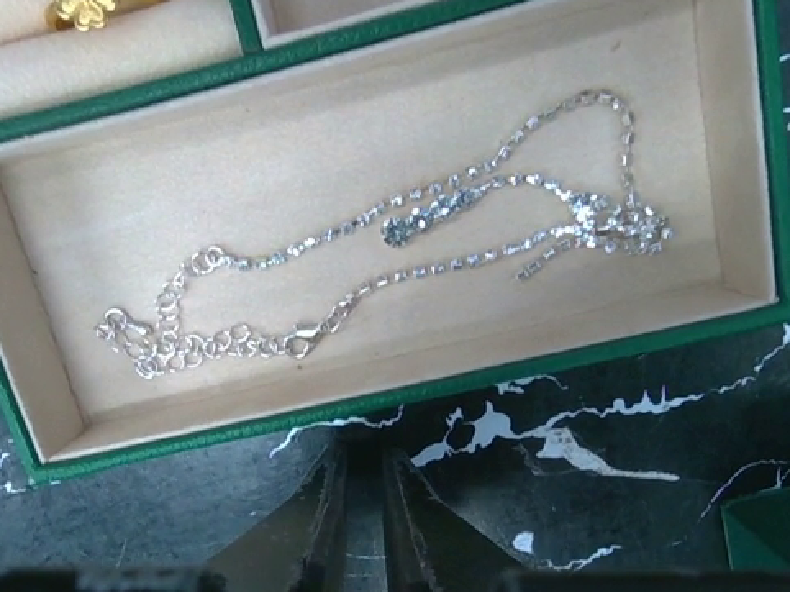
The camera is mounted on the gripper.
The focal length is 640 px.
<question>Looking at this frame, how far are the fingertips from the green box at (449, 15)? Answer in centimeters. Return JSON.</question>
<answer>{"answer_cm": 9.2}</answer>
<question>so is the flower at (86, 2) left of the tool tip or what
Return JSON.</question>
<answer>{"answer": true}</answer>
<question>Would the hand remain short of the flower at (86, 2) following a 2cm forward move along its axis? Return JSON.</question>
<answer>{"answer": true}</answer>
